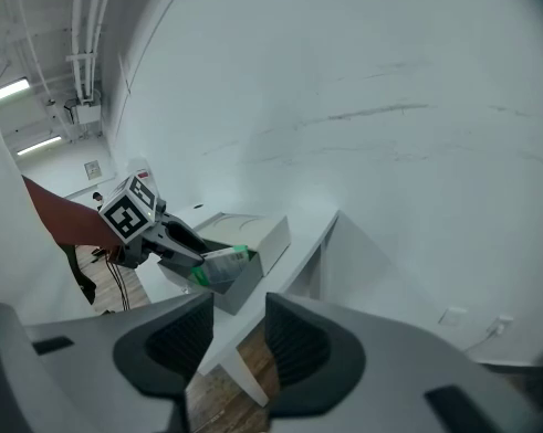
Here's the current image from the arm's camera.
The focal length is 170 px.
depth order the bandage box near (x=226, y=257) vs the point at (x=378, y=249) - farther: point at (x=378, y=249)
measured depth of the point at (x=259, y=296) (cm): 27.7
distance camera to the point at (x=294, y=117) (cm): 51.0
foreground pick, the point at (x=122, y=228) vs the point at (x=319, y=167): point at (x=122, y=228)
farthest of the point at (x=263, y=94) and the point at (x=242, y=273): point at (x=263, y=94)
